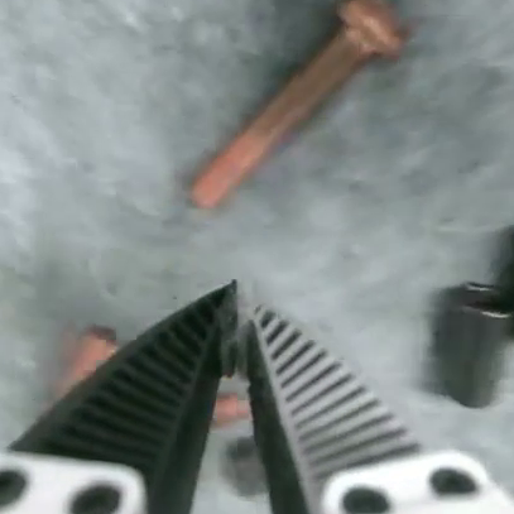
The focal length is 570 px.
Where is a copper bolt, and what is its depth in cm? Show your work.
Location: (369, 32)
Edges: (212, 160), (392, 11)
Size in the image = √((392 - 212)² + (160 - 11)²) = 234 px
True size ≈ 6.3 cm
Distance from the camera = focal length · true size / size in the image = 570 · 6.3 / 234 = 15.3 cm
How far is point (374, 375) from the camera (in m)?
0.192
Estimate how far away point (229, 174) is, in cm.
16.3
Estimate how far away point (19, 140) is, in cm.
17.0
